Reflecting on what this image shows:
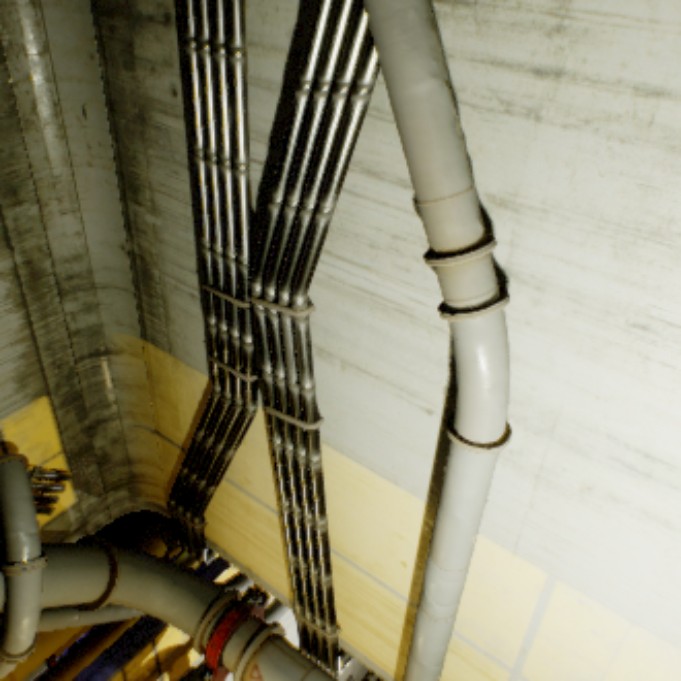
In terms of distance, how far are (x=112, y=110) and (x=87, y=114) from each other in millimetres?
235

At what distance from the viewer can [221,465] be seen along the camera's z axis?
208 inches

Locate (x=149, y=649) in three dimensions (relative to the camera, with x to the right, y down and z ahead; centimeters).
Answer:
(-240, 384, 816)

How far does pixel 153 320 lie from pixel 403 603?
284 centimetres

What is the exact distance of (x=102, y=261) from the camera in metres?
5.05

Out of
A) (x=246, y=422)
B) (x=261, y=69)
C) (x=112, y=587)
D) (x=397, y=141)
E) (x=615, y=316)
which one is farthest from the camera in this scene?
(x=112, y=587)

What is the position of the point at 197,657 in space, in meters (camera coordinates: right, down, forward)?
(-2.05, 4.47, 9.29)

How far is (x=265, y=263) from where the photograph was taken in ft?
12.6

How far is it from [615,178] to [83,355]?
4.38m

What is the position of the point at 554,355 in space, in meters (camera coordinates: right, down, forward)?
(0.99, 0.07, 3.13)

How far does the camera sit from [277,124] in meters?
3.49

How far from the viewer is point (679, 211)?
8.27 ft

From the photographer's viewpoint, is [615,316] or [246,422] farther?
[246,422]

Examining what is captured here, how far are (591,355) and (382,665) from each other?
3.59 m

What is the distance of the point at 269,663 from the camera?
575 cm

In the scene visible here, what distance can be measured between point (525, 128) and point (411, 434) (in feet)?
6.25

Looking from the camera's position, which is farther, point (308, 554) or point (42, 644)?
point (42, 644)

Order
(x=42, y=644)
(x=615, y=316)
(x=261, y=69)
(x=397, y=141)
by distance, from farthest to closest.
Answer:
(x=42, y=644) > (x=261, y=69) > (x=397, y=141) > (x=615, y=316)

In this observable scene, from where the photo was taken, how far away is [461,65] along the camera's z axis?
2757 mm

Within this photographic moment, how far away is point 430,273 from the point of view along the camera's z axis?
3.34 m

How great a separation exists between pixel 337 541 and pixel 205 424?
136cm

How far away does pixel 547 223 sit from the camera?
2.85m
